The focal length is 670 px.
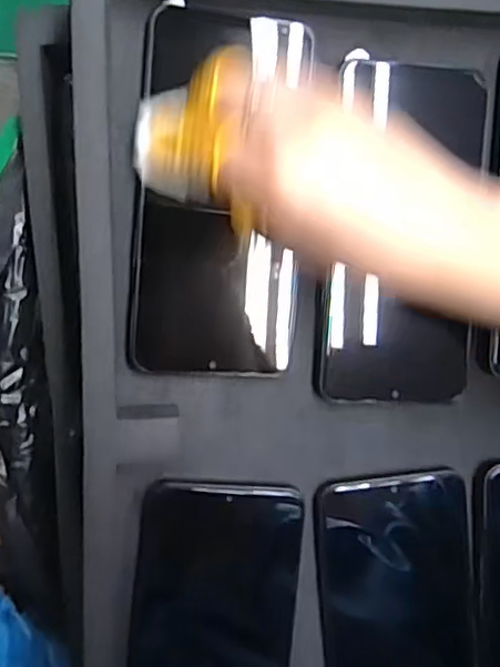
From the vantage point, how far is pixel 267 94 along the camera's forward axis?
0.768ft

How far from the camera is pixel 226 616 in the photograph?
558 millimetres

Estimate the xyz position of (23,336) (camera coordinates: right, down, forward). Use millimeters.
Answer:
(-127, 0, 388)

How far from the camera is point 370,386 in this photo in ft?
1.105

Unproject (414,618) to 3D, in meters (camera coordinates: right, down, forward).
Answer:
(0.117, 0.198, 0.480)

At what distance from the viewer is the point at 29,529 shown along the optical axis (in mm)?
396

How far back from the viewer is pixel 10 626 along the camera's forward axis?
36.8 centimetres

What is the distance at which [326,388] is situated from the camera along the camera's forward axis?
0.336 m

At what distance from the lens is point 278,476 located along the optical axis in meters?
0.340

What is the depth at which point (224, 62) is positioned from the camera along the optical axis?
0.242 meters

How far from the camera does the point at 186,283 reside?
320mm
